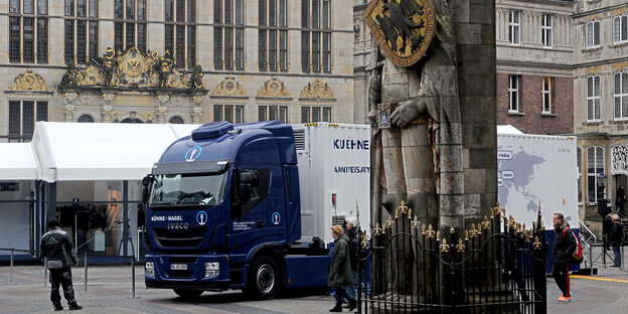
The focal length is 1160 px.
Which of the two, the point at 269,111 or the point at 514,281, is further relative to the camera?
the point at 269,111

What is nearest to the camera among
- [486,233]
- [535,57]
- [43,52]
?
[486,233]

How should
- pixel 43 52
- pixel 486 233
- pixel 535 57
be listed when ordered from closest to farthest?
pixel 486 233, pixel 43 52, pixel 535 57

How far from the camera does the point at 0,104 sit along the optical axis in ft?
159

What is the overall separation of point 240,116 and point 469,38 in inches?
1493

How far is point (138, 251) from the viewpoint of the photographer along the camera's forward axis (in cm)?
3541

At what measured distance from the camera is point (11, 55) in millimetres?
48750

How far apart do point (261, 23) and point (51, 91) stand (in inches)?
407

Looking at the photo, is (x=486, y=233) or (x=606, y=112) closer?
(x=486, y=233)

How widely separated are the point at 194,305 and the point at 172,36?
31.1m

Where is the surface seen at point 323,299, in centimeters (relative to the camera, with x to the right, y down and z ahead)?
(19, 281, 2288)

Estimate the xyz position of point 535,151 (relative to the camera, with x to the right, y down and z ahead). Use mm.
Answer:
(5482, -137, 28625)

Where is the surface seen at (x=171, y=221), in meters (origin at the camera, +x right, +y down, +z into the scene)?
(-2.75, 1.25, 22.38)

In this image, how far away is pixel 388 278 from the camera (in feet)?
51.5

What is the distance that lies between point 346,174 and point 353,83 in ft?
112

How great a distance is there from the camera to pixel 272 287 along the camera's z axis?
22.8 meters

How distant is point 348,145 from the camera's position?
24.2 m

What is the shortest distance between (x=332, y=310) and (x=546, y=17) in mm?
49320

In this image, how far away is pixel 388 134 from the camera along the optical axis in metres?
15.7

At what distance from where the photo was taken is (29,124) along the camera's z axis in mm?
49062

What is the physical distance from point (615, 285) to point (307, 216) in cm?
733

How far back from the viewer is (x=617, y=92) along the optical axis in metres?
53.6

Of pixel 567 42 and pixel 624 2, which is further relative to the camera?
pixel 567 42
